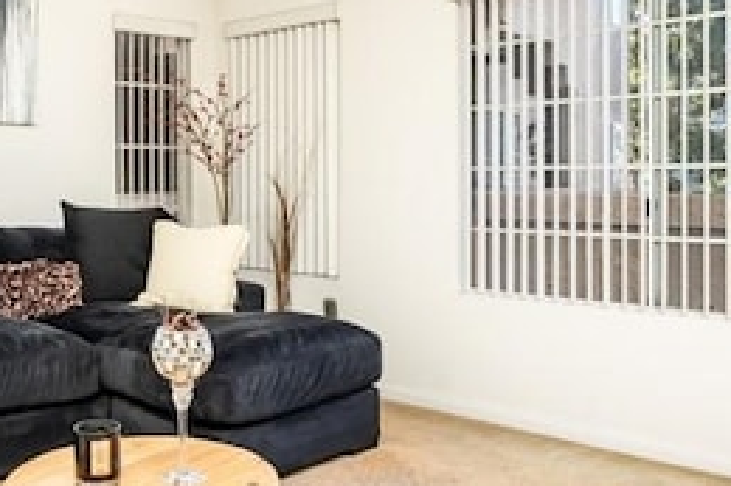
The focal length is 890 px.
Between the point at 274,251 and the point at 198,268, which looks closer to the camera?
the point at 198,268

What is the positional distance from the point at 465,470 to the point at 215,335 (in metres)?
1.11

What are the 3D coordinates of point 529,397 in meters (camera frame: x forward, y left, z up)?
(4.29, -0.71, -0.69)

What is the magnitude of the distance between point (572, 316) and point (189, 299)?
170 centimetres

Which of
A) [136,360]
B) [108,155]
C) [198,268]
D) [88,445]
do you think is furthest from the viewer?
[108,155]

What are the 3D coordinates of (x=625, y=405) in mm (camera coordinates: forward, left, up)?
(4020, -1051, -671)

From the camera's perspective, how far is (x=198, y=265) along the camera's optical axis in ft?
13.4

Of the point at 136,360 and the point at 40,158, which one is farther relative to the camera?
the point at 40,158

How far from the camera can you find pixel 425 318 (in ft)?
15.2

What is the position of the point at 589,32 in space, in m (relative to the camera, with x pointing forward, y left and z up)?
(4.05, -0.95, 0.93)

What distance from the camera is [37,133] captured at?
15.2ft

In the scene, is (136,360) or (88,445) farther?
(136,360)

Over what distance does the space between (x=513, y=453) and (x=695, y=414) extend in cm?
71

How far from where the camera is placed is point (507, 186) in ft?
14.4

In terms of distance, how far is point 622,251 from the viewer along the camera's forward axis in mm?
4027

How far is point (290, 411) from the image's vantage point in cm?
344

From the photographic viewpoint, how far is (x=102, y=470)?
208cm

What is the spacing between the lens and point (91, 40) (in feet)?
16.0

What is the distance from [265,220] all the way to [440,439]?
5.98 ft

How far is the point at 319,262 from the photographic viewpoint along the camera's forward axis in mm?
5056

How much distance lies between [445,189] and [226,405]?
1.82 m

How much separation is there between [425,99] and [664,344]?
1.58 metres

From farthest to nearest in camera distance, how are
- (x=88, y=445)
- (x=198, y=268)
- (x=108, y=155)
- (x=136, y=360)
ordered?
(x=108, y=155), (x=198, y=268), (x=136, y=360), (x=88, y=445)
